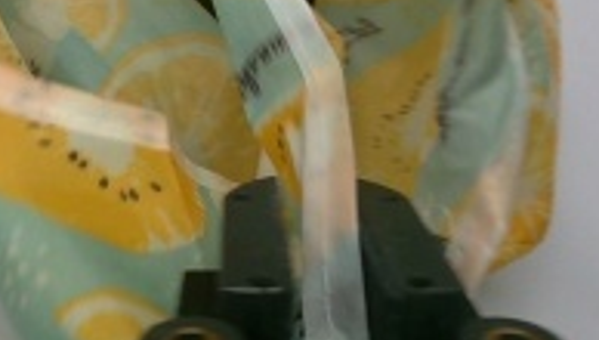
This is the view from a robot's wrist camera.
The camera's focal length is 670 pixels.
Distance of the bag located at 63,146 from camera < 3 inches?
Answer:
no
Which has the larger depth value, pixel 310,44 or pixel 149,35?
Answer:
pixel 149,35
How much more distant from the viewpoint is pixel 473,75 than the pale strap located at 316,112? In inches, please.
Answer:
2.4 inches
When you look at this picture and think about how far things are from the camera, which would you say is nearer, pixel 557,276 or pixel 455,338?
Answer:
pixel 455,338
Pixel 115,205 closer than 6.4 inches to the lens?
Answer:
yes
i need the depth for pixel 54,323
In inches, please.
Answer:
3.9 inches
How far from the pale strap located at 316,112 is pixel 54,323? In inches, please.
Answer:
2.0 inches
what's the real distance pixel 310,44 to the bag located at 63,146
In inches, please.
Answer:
1.6 inches
